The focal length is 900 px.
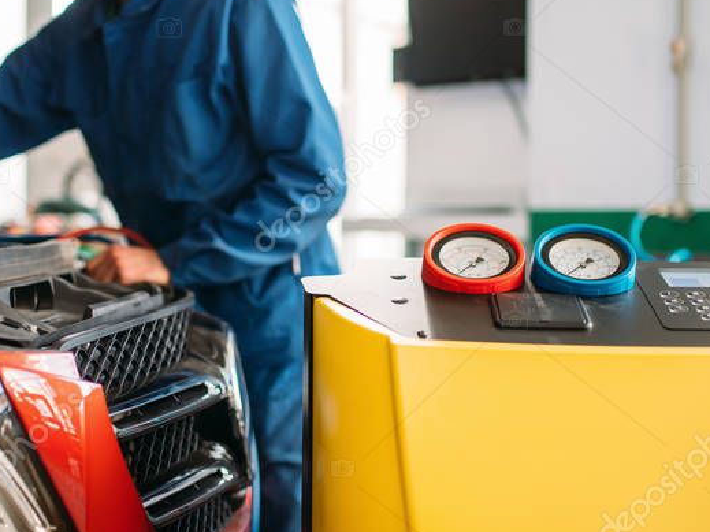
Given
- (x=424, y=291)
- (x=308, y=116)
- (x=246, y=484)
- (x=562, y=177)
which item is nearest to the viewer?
(x=424, y=291)

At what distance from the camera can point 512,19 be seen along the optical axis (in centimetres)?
275

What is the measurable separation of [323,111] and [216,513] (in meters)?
0.66

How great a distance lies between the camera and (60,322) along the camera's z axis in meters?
0.86

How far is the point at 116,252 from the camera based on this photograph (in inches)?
46.3

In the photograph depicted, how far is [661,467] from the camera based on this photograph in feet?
2.44

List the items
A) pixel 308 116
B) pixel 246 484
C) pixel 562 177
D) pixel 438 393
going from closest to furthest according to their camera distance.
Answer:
pixel 438 393 < pixel 246 484 < pixel 308 116 < pixel 562 177

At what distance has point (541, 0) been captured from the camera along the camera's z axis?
2.64 meters

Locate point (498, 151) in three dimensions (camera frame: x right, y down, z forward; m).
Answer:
(0.45, -0.37, 2.92)

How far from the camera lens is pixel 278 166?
1352 millimetres

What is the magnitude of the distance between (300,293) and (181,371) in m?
0.48

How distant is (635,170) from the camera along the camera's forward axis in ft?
8.21

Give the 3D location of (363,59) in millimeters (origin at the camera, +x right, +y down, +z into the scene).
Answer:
(32, -916, 3990)

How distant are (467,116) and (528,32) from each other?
38 centimetres

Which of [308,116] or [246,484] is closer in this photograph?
[246,484]

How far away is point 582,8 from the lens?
2566 millimetres

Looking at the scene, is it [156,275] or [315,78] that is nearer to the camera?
[156,275]

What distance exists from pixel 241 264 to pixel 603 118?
1.57 m

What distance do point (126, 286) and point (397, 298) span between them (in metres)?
0.42

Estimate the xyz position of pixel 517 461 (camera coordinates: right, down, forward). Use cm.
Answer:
(13, 16, 75)

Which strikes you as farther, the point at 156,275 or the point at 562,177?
the point at 562,177

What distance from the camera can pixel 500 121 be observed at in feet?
9.52

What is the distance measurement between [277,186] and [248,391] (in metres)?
0.34
